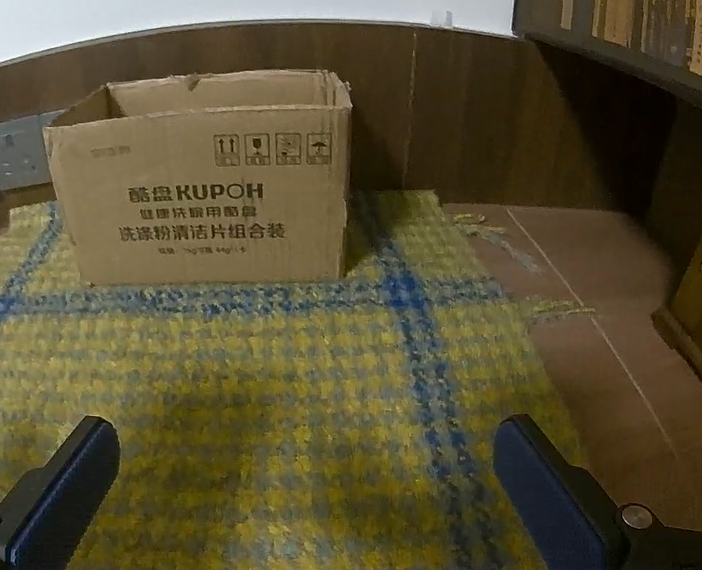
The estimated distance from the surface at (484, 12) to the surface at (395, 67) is 14.8 centimetres.
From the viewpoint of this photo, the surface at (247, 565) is 18.9 centimetres away.
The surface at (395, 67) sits 43.9 centimetres from the camera.
